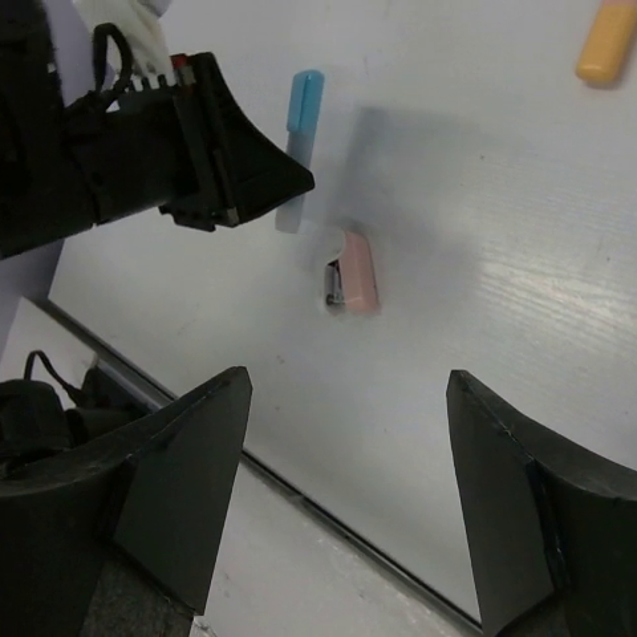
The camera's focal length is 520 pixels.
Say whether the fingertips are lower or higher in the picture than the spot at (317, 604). The fingertips are higher in the picture.
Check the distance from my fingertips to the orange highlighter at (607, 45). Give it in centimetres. Around 27.9 centimetres to the orange highlighter at (607, 45).
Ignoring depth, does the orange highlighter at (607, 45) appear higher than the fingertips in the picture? Yes.
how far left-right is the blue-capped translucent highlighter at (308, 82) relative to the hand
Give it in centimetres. 3.7 centimetres left or so.
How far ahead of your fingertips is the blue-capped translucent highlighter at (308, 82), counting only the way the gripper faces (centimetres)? Close to 28.1 centimetres.
